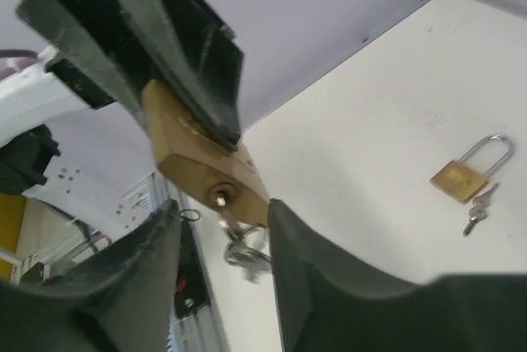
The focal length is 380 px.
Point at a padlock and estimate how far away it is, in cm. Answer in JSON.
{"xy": [458, 180], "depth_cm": 52.9}
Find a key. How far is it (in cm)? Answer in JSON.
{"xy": [478, 215], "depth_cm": 50.0}
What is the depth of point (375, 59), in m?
0.782
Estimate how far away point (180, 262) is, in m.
0.726
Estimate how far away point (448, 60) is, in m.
0.681
